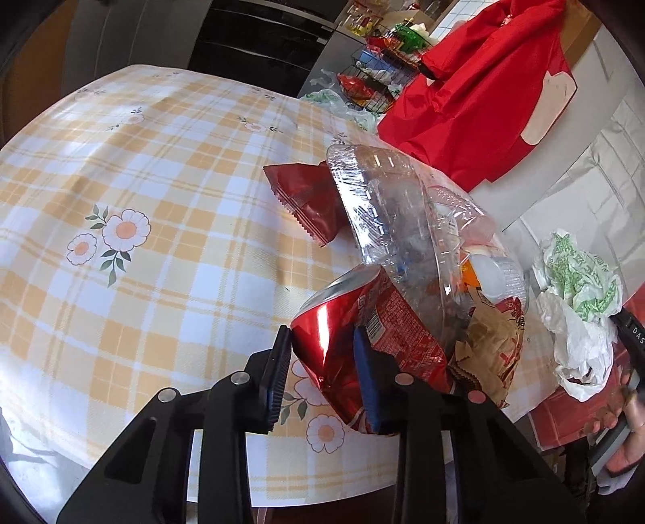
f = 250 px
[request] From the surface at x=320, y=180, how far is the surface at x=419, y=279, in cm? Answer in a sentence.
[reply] The vector from the surface at x=320, y=180 to the surface at x=419, y=279 has a length of 10.7 cm.
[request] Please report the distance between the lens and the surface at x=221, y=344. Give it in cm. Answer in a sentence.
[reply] Relative to the camera, the surface at x=221, y=344 sits at a depth of 13.1 cm.
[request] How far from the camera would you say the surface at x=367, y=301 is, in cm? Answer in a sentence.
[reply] The camera is separated from the surface at x=367, y=301 by 12.6 cm.
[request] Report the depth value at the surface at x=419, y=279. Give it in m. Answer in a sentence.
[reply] Looking through the camera, the surface at x=419, y=279 is about 0.175 m away.
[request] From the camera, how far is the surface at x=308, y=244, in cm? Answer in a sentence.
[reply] The surface at x=308, y=244 appears at a camera distance of 20.9 cm.
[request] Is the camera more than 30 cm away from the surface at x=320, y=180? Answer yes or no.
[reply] No
